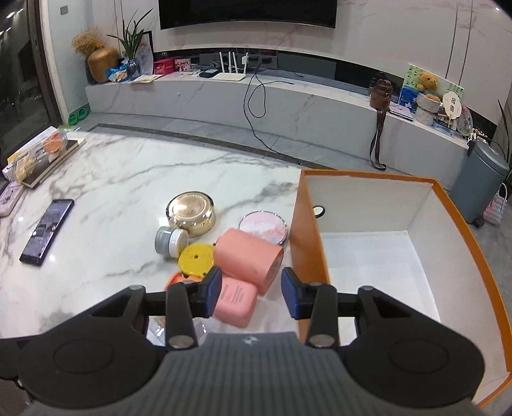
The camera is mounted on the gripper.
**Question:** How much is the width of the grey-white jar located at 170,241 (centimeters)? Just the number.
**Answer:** 4.3

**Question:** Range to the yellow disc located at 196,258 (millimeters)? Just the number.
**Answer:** 301

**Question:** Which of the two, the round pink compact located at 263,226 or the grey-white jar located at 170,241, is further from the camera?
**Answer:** round pink compact

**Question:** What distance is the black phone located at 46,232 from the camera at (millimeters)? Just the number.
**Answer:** 334

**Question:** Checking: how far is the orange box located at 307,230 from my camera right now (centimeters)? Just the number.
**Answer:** 23.4

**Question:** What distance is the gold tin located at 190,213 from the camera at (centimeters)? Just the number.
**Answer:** 34.5

